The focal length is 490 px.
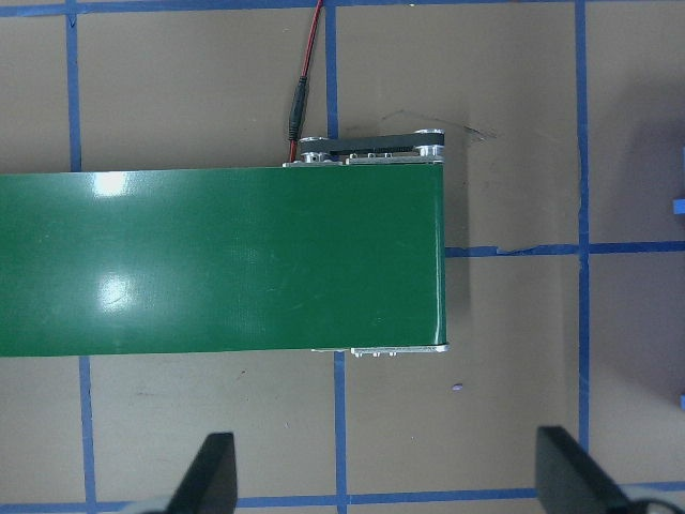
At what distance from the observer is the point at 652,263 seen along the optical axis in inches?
18.86

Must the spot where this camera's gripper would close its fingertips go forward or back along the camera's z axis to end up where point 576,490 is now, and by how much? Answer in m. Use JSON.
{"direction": "back", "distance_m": 0.040}

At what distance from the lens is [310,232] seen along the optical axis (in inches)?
15.99

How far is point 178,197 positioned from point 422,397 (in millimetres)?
292

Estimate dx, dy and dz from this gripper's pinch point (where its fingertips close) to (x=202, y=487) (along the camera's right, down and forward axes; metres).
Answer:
(-0.044, -0.006, -0.046)

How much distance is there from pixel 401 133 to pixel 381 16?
0.111 m

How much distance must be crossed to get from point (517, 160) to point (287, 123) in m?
0.222

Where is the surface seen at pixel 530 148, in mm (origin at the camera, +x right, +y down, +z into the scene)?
(173, -101, 473)

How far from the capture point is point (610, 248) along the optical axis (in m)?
0.478

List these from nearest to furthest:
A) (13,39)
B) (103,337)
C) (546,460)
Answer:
(546,460), (103,337), (13,39)

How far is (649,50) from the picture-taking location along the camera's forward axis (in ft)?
1.543

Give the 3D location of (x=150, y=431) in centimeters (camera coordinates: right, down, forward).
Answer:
(-19.3, 17.2, 47.9)

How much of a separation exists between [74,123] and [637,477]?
0.645 m

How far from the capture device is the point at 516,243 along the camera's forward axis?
1.564 ft

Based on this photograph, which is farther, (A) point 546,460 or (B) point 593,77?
(B) point 593,77

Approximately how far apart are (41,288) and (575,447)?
415 millimetres

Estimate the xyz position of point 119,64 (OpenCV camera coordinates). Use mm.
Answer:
(-216, -177, 463)

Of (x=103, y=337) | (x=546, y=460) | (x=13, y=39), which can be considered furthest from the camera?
(x=13, y=39)

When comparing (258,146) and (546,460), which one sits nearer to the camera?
(546,460)

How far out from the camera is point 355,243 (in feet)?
1.336

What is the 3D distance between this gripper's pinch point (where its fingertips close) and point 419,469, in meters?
0.363

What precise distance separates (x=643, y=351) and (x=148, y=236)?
473mm

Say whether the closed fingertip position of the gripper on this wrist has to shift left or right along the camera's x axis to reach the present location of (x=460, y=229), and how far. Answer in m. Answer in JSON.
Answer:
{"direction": "right", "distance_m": 0.096}

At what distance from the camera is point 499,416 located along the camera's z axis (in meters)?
0.484

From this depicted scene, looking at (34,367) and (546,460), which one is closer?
(546,460)

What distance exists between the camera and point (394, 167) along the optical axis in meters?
0.403

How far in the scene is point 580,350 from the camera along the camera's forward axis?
1.581ft
